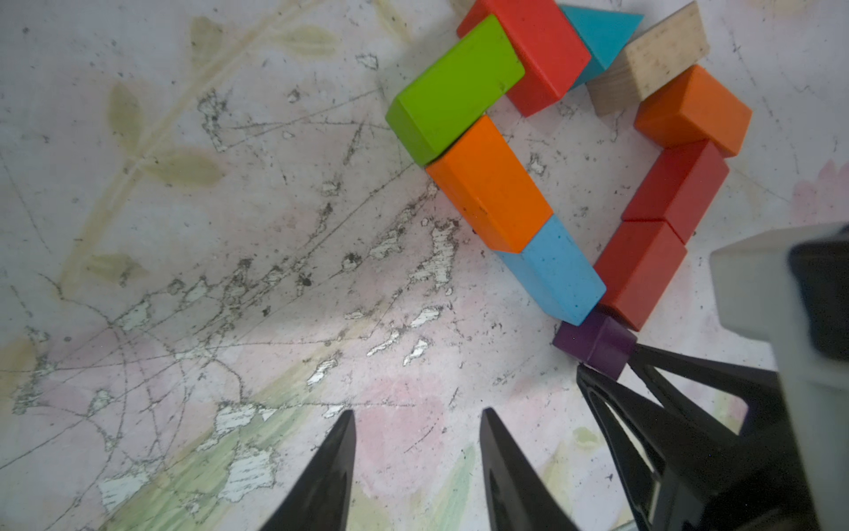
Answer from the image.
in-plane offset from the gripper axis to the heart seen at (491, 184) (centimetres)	3 to the right / 5 up
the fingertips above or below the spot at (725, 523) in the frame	above
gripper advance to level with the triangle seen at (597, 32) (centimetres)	12
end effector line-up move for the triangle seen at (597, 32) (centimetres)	9 to the right / 12 up
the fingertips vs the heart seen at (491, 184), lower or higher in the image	lower
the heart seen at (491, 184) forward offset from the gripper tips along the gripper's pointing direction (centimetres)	8
